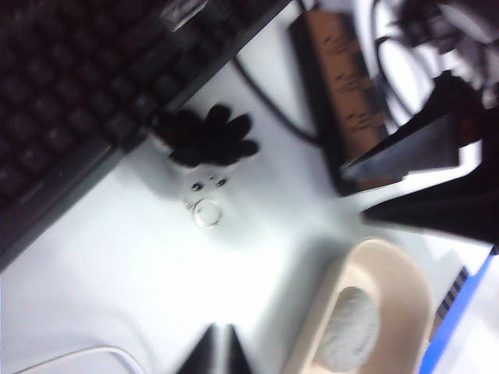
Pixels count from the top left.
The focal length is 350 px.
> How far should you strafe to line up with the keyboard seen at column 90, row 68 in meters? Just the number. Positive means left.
+0.105
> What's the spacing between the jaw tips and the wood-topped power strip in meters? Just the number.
0.304
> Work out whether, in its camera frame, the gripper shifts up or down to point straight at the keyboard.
up
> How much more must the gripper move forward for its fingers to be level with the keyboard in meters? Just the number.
0.186
